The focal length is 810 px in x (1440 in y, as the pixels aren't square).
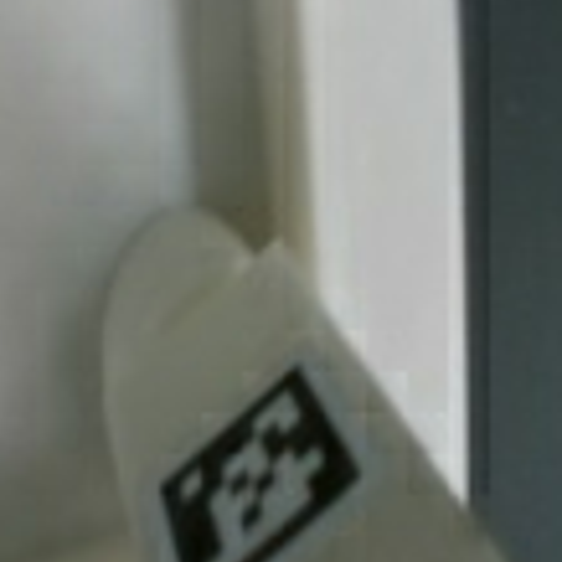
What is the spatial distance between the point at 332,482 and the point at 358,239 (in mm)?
49

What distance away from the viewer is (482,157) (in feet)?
0.596

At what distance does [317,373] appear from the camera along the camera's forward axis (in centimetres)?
10.9

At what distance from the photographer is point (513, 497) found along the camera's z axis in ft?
0.642

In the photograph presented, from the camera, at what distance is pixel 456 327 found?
0.149 metres

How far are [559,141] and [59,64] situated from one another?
110mm

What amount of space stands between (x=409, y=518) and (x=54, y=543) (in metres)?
0.091

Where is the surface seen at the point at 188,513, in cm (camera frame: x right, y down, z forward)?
(-1.2, 1.7, 10.3)

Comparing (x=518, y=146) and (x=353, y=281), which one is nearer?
(x=353, y=281)

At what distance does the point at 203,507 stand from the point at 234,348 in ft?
0.070

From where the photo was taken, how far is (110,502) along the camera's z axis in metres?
0.159

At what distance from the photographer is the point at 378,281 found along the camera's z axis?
0.143 metres

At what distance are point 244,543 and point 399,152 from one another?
0.196ft

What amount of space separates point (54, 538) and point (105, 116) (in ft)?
0.156

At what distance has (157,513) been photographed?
10.5 centimetres

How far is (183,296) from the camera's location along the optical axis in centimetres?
13.6

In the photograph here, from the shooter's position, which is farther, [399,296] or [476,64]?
[476,64]

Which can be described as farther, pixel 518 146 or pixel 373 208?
pixel 518 146

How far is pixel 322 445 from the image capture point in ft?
0.327

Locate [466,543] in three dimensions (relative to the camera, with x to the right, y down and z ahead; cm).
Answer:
(1.8, 1.5, 8.3)

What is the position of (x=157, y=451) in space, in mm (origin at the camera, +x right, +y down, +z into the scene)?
(-17, 13, 113)
